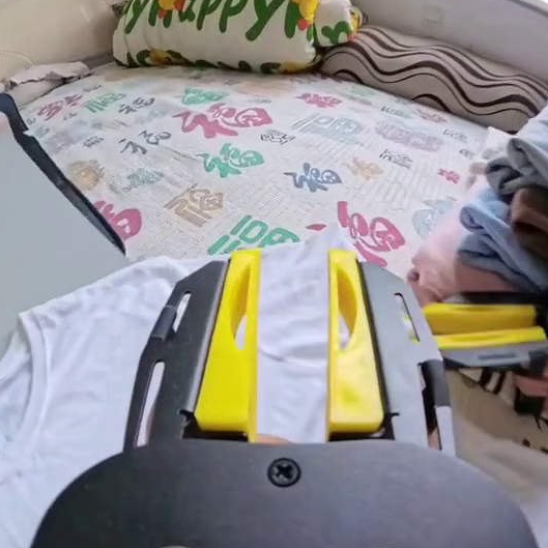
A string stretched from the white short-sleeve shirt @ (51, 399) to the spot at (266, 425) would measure 0.20 m.
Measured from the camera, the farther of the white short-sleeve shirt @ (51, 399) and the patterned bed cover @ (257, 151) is the patterned bed cover.
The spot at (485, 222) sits 0.25 m from the camera.
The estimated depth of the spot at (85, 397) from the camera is 0.23 m.
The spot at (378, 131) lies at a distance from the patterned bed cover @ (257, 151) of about 0.33 m.
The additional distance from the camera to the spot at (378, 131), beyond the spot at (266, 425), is 0.42 m.
